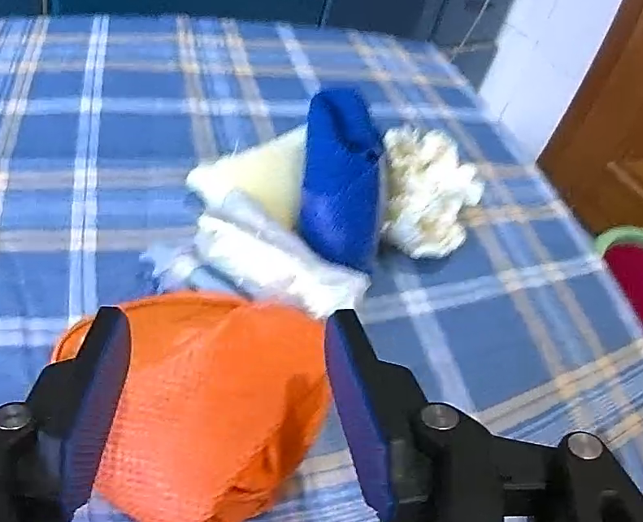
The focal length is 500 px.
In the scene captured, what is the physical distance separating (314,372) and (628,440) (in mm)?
190

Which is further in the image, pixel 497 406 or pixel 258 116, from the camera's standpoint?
pixel 258 116

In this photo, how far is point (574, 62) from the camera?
3.950 ft

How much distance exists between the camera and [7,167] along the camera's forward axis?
0.718ft

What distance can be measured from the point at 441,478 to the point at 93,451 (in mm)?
61

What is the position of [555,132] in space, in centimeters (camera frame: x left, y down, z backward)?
(-68.9, -33.8, -130.7)

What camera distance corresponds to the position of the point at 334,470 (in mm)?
180

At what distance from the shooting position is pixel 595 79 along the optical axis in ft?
3.69

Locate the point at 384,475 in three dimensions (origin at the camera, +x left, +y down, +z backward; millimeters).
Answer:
(-11, 35, -77)

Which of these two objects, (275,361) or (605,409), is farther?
(605,409)

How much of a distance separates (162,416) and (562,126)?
1402mm

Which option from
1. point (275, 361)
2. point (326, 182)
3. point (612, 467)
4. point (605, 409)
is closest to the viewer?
point (612, 467)

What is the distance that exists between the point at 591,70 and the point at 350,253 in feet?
4.18

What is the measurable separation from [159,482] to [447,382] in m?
0.13

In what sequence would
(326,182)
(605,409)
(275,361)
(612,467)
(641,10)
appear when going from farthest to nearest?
(641,10), (605,409), (326,182), (275,361), (612,467)

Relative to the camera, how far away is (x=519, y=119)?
4.628ft

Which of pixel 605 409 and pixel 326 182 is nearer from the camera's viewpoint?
pixel 326 182

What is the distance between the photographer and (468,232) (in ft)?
0.94

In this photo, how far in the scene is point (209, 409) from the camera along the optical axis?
0.15 meters

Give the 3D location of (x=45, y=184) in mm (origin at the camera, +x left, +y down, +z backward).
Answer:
(137, -36, -221)

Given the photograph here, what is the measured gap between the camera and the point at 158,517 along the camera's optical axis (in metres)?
0.13

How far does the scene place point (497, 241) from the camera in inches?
11.38

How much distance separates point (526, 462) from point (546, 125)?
1.49m
